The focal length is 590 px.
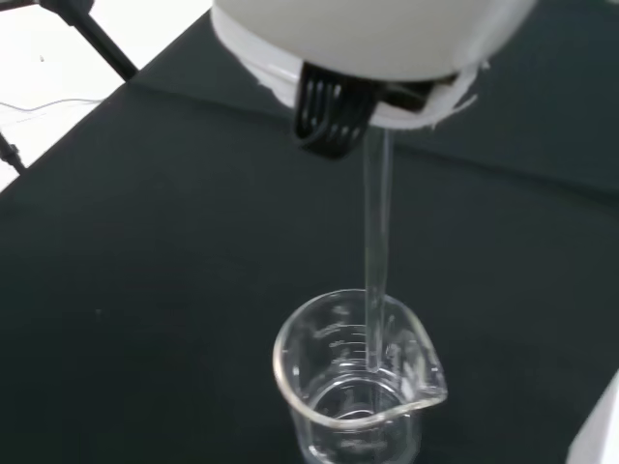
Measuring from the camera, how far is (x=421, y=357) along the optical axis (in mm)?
261

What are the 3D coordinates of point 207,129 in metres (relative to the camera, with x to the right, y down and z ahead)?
(-0.093, -0.093, 0.527)

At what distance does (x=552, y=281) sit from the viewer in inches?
15.11

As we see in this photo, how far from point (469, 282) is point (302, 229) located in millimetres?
125

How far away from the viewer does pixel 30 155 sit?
5.290ft

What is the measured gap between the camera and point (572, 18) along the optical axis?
59.4cm

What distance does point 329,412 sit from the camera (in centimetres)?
32.2

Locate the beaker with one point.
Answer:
(334,349)

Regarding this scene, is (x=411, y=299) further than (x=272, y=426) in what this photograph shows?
Yes

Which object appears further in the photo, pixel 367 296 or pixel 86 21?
pixel 86 21

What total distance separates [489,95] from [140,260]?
0.328m

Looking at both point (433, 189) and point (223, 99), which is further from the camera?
point (223, 99)

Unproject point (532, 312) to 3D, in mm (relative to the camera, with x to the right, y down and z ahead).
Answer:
(137, 50, 370)

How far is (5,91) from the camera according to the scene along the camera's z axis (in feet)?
6.044

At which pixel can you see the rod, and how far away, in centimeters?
[376,250], 41.3 centimeters

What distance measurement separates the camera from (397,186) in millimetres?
457

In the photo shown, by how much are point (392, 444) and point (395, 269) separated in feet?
0.506

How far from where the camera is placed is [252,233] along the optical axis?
0.437 meters

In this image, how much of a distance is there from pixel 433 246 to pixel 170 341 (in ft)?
0.618
